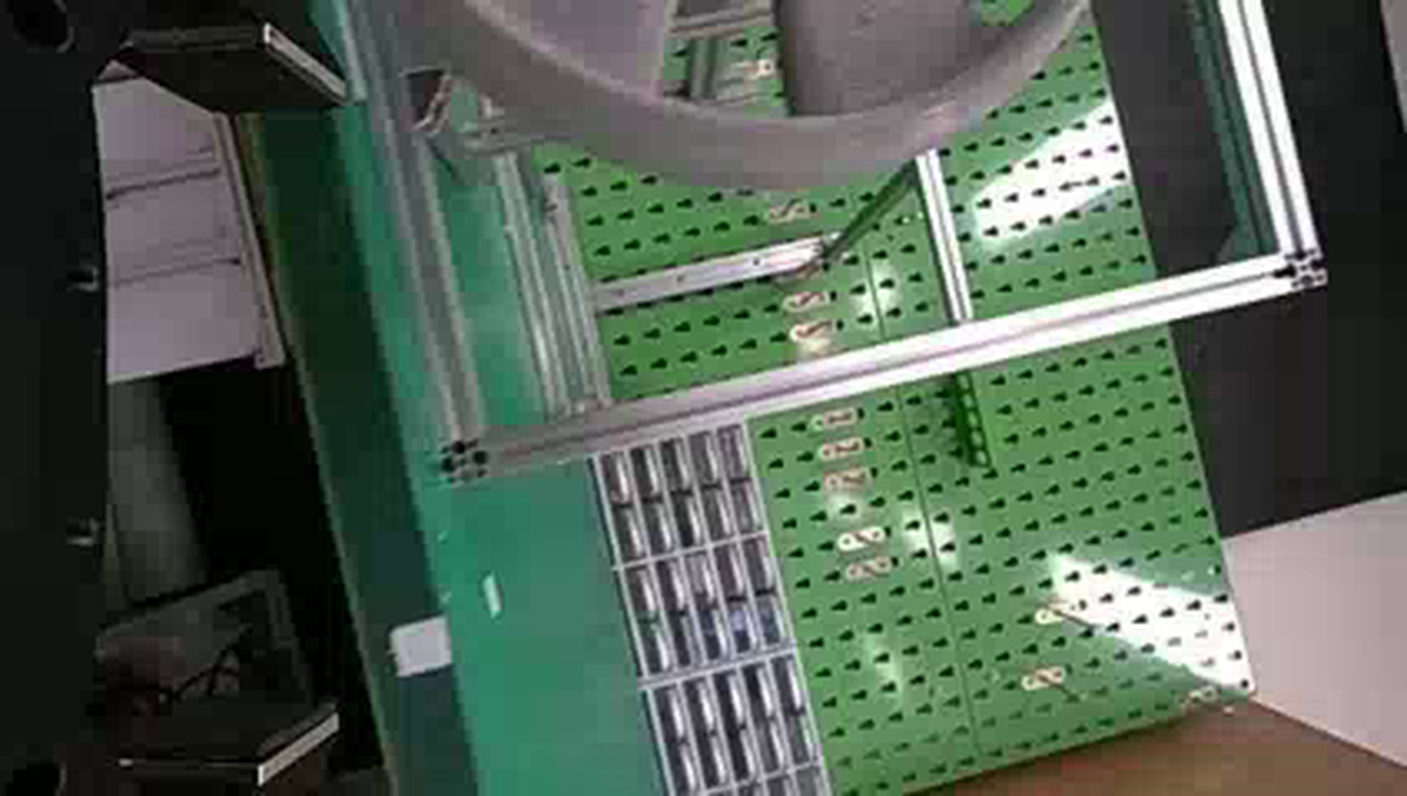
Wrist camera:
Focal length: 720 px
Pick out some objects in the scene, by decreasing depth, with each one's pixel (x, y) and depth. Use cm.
- green pegboard: [1007, 565], 119.4 cm
- metal bracket: [778, 260], 114.5 cm
- white drawer cabinet: [187, 273], 77.6 cm
- aluminum frame: [1292, 266], 35.7 cm
- metal bracket: [436, 94], 33.5 cm
- aluminum frame: [456, 402], 32.4 cm
- gray plastic ring: [542, 81], 20.1 cm

